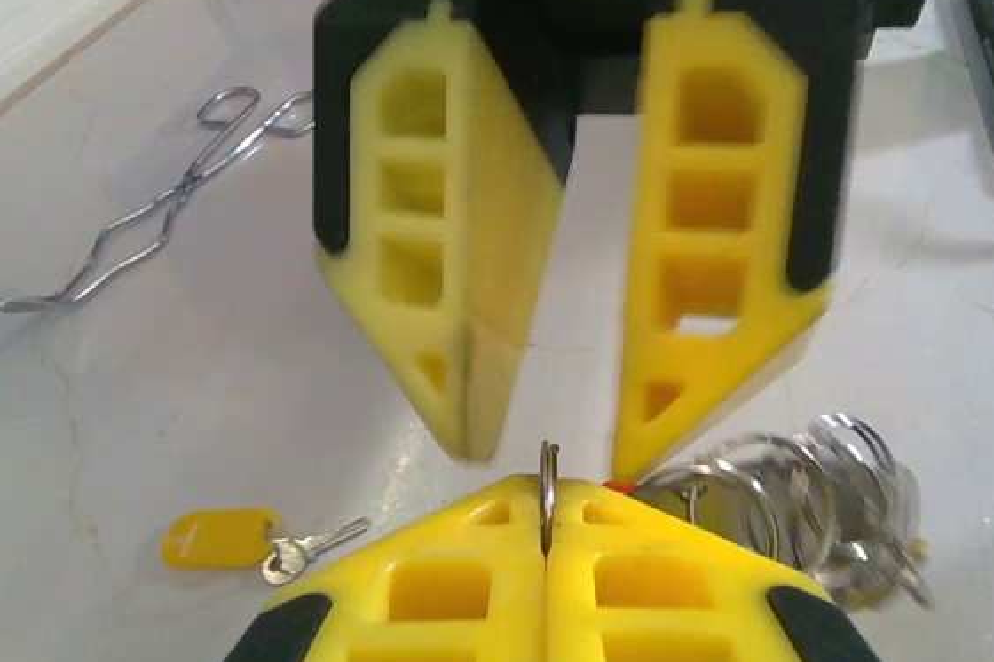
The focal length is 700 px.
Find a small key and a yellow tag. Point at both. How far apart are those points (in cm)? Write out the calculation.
Small key: at (291, 556), depth ≈ 25.0 cm
Yellow tag: at (205, 538), depth ≈ 25.8 cm
Gap in the image plane ≈ 3.6 cm
Depth gap = 25.8 − 25.0 = 0.8 cm
Total distance = √(gap in the image plane² + depth gap²) = √(3.6² + 0.8²) = 3.7 cm
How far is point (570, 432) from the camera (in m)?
0.264
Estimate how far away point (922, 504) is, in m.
0.221
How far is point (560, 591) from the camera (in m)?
0.065
